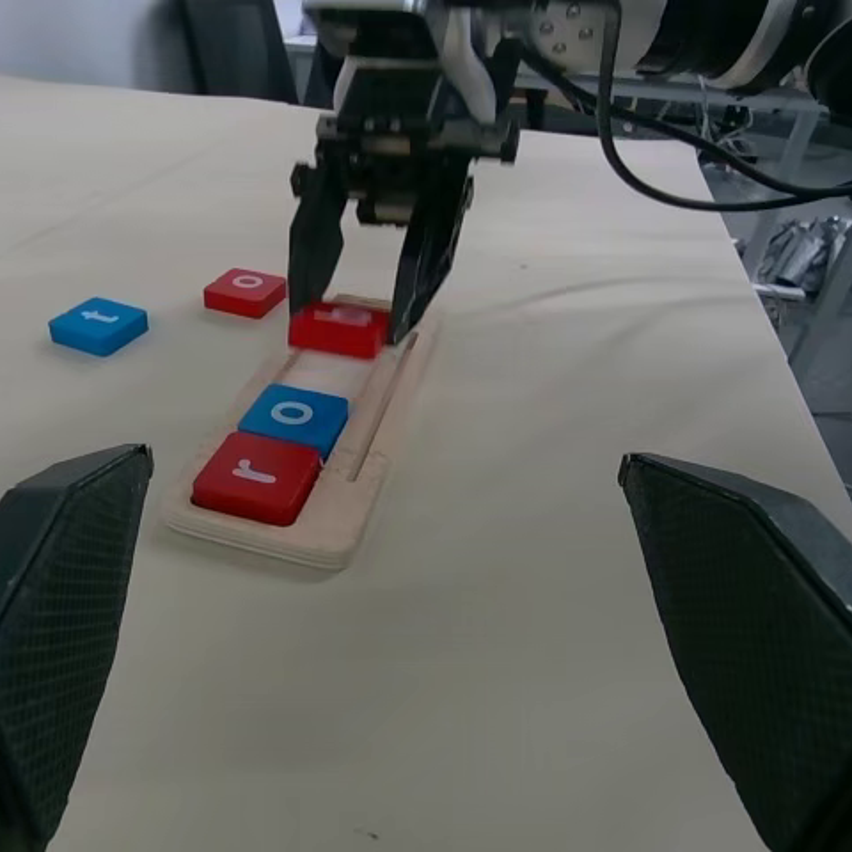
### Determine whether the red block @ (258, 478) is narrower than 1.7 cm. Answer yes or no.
No.

